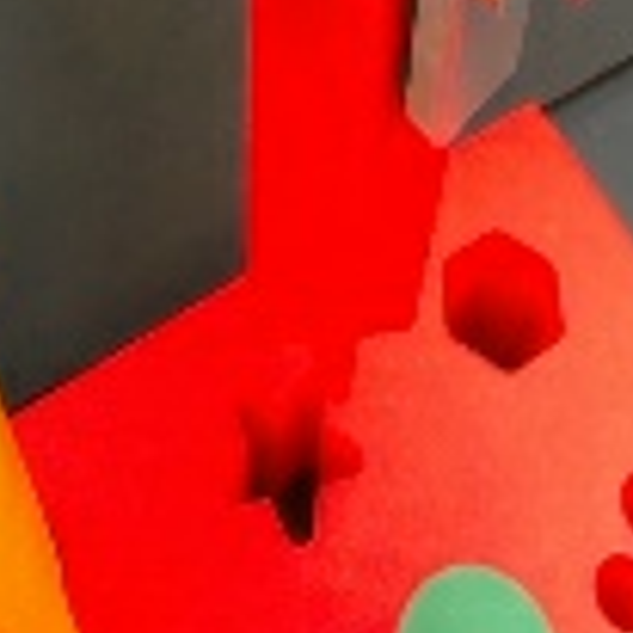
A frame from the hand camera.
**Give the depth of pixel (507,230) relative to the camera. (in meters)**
0.287

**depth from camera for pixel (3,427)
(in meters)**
0.165

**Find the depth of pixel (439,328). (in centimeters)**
27.3

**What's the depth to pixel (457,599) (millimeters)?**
191

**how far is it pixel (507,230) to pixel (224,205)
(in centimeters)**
9.3

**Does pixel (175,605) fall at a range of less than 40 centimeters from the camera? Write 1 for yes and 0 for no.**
1

